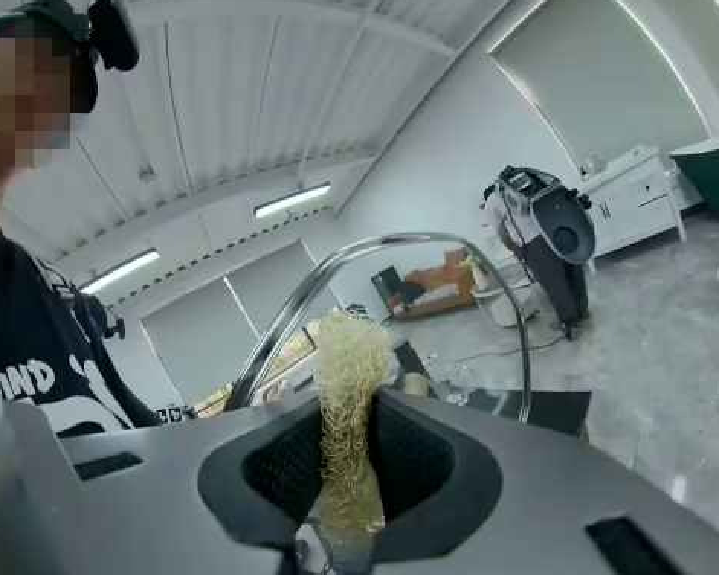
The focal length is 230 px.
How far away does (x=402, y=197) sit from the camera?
3623 mm

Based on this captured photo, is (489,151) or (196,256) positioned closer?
(489,151)

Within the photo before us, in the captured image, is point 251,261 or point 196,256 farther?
point 251,261

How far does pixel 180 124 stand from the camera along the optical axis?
4.202 ft

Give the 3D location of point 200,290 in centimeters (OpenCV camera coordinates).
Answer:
(-294.4, 7.5, 379.4)

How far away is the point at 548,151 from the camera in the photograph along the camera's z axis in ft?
6.075

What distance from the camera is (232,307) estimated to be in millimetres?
4021

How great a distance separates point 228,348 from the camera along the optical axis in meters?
3.878

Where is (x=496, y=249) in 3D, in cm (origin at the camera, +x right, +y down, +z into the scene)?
(164.9, -44.9, 251.7)

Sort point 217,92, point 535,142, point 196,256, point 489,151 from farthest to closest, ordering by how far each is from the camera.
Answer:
1. point 196,256
2. point 489,151
3. point 535,142
4. point 217,92

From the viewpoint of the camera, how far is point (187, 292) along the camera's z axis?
3.549 metres

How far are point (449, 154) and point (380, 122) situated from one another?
108.4 cm

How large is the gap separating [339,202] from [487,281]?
3.611 meters

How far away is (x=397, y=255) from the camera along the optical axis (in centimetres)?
435.7

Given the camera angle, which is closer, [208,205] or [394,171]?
[208,205]

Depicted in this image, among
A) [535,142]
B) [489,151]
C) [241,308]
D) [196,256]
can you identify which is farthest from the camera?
[241,308]

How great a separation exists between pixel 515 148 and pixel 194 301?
17.764 ft

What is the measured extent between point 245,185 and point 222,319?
2.651 m

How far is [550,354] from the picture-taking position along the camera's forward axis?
1.293 m

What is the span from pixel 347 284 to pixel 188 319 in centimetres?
321.3

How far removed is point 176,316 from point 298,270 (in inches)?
99.47

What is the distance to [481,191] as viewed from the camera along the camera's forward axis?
2644 mm

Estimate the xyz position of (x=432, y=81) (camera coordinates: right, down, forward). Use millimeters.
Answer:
(895, -2481, 2143)
